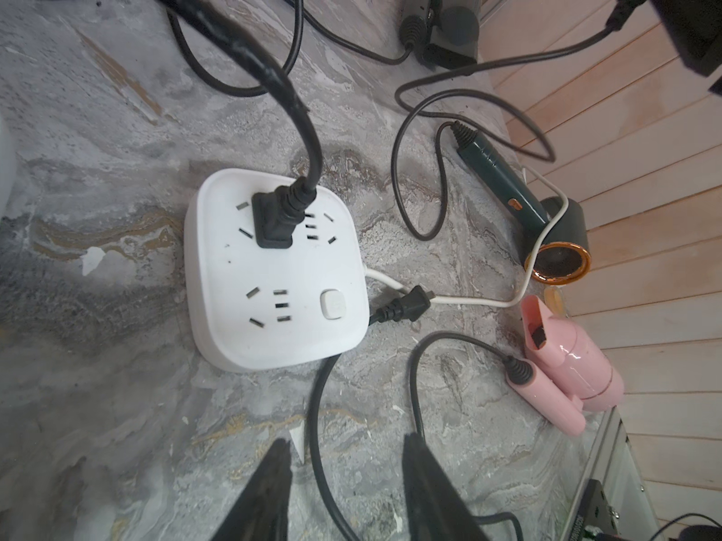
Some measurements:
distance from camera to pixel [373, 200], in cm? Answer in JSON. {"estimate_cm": 26.3}
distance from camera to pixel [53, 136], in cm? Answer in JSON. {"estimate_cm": 12.9}
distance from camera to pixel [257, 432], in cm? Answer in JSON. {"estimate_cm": 15.3}
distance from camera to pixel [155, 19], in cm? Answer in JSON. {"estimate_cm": 17.5}
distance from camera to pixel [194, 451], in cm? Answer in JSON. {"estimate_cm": 13.3}
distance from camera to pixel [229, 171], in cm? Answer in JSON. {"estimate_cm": 14.8}
